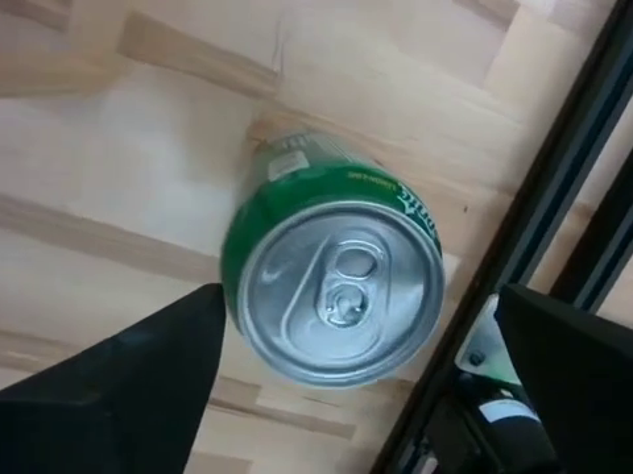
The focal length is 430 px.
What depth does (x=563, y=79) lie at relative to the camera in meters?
0.22

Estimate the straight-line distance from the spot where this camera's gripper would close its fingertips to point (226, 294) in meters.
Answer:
0.04

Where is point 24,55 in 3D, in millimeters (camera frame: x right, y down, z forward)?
(-130, -81, 194)

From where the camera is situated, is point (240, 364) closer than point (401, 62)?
No

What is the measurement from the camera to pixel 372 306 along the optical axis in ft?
0.38

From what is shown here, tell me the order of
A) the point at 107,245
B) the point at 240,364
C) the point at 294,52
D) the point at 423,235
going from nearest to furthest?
the point at 423,235, the point at 294,52, the point at 107,245, the point at 240,364

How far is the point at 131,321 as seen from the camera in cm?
24.3

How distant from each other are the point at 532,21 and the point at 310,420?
266 millimetres

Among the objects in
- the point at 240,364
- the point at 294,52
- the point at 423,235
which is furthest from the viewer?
the point at 240,364

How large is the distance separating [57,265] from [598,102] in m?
0.29

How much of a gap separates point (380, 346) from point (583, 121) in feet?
0.59

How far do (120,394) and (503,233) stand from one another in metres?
0.23

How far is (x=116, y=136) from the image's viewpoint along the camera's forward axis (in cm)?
20.9

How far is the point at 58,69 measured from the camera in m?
0.20

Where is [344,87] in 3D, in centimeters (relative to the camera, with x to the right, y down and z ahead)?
(1.4, -7.5, 21.3)

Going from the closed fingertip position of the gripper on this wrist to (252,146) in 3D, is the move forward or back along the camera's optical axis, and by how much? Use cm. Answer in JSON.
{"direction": "forward", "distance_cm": 10.9}

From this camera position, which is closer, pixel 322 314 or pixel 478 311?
pixel 322 314

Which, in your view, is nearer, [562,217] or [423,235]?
[423,235]

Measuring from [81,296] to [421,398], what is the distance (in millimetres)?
212

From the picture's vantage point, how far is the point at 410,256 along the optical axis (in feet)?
0.37

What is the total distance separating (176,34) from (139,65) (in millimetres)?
22

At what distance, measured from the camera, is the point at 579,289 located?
25.3 cm

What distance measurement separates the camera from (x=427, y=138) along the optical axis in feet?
0.74

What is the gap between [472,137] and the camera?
229mm

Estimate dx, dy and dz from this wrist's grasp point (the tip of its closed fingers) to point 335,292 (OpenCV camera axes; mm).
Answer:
(-10, -3, 3)

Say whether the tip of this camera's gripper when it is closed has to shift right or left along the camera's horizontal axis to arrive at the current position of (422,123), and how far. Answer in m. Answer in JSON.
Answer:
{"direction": "right", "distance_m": 0.041}

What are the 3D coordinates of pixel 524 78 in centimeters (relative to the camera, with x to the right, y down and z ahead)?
(11.0, -8.4, 22.1)
